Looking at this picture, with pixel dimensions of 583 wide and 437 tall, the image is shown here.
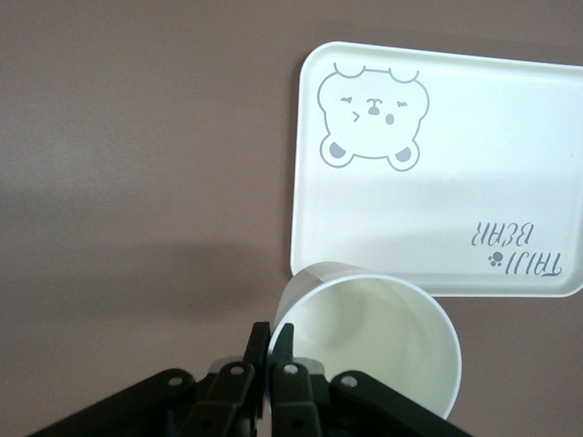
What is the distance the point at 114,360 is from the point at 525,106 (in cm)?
44.9

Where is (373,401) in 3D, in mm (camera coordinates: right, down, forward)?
(23, 51, 100)

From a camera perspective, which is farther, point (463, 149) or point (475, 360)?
point (475, 360)

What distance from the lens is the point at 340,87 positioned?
0.308m

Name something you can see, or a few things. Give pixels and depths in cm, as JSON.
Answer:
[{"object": "tray", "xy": [455, 182], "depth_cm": 33.4}, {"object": "held cup", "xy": [373, 337], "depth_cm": 21.0}]

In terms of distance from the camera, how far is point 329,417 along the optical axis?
109 mm

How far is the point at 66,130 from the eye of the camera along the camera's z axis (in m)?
0.288

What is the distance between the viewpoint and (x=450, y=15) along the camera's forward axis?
31.4 cm

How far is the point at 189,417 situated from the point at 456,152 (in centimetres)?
32.2

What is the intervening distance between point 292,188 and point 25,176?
8.76 inches

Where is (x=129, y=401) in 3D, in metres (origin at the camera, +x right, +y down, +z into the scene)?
(-0.047, 0.051, 0.100)

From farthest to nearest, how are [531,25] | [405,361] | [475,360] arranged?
[475,360] > [531,25] > [405,361]

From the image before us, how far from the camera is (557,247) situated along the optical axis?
0.357 m

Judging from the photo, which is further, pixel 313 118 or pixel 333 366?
pixel 313 118

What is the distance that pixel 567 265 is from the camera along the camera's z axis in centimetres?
36.1

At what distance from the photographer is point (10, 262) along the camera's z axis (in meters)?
0.297

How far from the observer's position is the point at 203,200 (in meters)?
0.309

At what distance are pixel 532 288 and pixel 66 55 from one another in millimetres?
478
